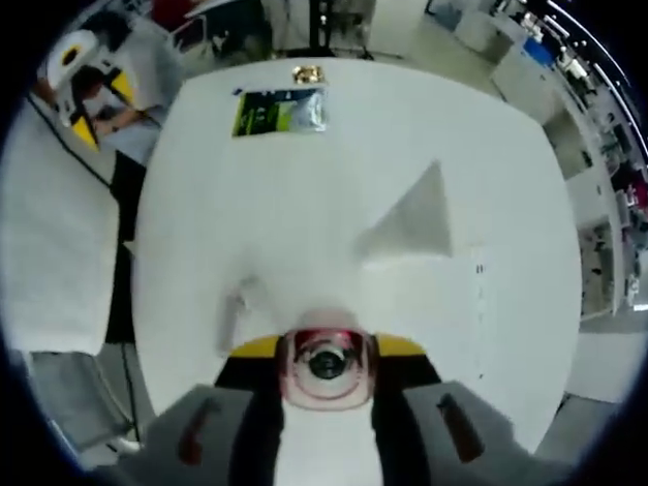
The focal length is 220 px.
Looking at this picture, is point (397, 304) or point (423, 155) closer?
point (397, 304)

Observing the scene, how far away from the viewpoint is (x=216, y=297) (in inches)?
10.79

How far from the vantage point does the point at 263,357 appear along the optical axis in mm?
87

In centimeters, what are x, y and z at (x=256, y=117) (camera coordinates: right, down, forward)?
(-12.0, -22.2, 32.3)

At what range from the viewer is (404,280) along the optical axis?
288mm

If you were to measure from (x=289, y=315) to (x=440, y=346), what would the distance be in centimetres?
23.5

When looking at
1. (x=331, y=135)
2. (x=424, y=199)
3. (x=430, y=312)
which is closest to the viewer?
(x=424, y=199)

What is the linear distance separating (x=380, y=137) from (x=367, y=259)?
8.20 inches

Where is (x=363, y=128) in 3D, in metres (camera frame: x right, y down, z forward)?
(0.066, -0.195, 0.329)

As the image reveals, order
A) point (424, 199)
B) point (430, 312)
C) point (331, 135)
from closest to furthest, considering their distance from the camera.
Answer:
point (424, 199)
point (430, 312)
point (331, 135)

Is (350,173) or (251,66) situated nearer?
(350,173)

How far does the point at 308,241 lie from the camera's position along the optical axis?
0.29 metres

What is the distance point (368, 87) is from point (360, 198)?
258mm

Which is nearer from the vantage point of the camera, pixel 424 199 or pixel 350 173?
pixel 424 199

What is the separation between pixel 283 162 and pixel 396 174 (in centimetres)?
17.6

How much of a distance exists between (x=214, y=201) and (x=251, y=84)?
26.8 centimetres

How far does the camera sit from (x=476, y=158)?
0.33 m

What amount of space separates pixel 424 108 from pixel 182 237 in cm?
51.0

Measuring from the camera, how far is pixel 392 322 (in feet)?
0.91

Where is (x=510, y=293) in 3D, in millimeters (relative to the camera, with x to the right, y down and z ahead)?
(353, 97, 290)

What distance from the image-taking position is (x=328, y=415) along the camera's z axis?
24.9 centimetres

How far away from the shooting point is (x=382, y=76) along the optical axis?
0.36 meters

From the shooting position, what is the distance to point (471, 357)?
10.56 inches
